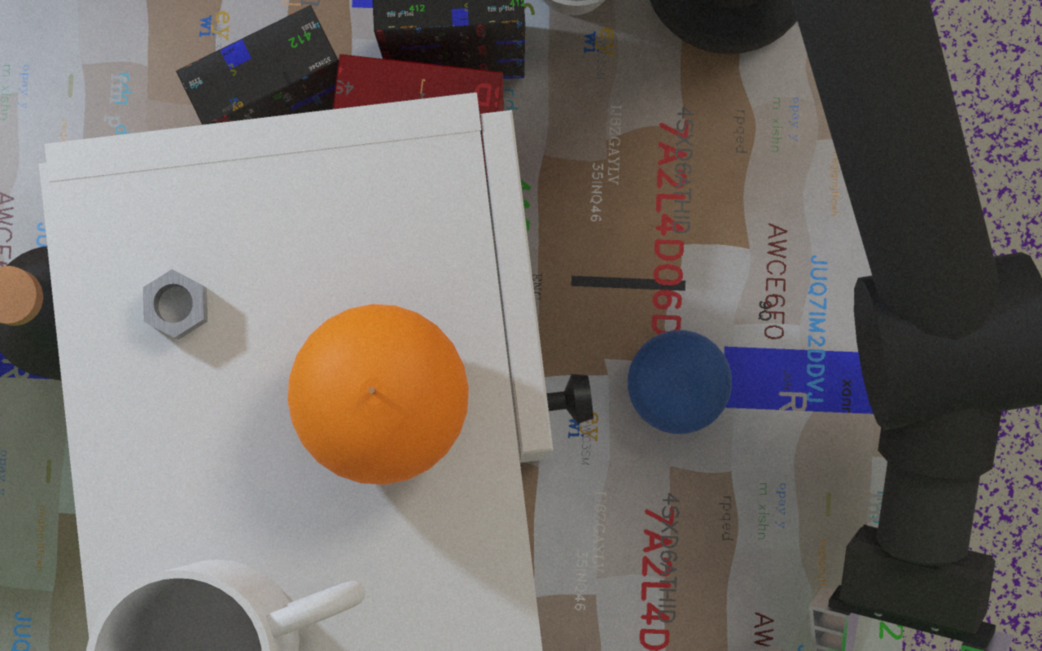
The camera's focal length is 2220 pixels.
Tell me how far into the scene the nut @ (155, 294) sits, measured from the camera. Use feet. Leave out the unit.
3.1
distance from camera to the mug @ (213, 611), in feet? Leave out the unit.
3.1
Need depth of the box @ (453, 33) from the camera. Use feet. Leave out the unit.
4.3
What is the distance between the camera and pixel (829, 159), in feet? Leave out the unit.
4.8
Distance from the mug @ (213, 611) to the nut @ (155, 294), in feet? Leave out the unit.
0.5
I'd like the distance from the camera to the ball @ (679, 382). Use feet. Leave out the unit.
4.6
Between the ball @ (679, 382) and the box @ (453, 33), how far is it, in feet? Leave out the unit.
0.9
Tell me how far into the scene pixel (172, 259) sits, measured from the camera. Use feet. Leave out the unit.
3.2
